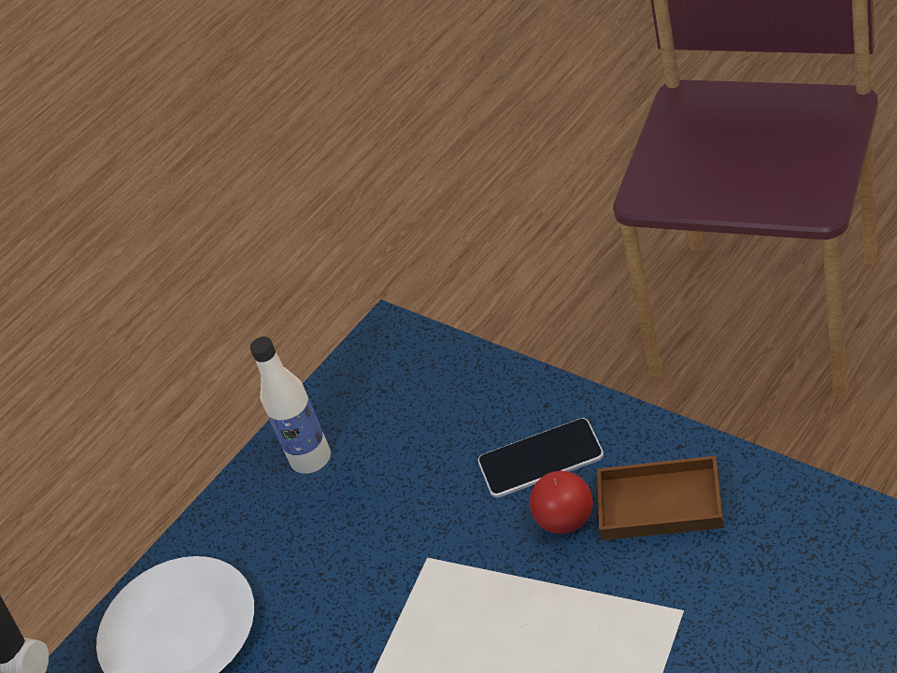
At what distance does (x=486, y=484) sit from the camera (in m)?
2.10

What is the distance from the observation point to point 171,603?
2.07 metres

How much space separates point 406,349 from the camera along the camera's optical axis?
7.583ft

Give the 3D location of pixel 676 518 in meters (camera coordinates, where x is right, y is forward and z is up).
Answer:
(0.290, 1.989, -0.231)

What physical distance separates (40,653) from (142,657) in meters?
0.22

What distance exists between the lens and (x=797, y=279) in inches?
132.88

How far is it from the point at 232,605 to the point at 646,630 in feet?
1.78

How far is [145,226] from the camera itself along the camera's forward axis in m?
4.01

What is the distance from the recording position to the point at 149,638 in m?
2.04

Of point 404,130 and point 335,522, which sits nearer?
point 335,522

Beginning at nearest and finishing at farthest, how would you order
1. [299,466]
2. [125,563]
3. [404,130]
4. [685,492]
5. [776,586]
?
[776,586]
[685,492]
[299,466]
[125,563]
[404,130]

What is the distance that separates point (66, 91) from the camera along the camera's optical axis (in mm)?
4534

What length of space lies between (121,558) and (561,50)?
1.80 metres

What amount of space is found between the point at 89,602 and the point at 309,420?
1.26m

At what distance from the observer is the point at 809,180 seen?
2.90m

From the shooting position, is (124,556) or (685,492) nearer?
(685,492)

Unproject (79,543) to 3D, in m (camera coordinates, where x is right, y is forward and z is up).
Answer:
(-0.777, 3.304, -0.436)
